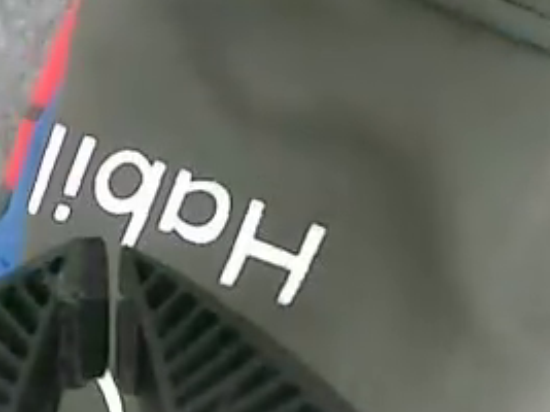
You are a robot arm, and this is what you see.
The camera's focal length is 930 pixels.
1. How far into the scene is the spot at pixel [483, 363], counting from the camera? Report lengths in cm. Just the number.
20.0
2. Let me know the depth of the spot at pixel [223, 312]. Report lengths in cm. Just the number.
11.7
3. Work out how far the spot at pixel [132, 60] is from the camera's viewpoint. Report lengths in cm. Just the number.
17.7
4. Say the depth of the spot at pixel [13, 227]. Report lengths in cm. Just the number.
20.2
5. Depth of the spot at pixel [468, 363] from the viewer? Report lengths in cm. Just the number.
20.0
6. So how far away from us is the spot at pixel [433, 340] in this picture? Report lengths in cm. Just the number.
19.9
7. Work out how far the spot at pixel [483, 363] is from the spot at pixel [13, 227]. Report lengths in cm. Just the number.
10.3
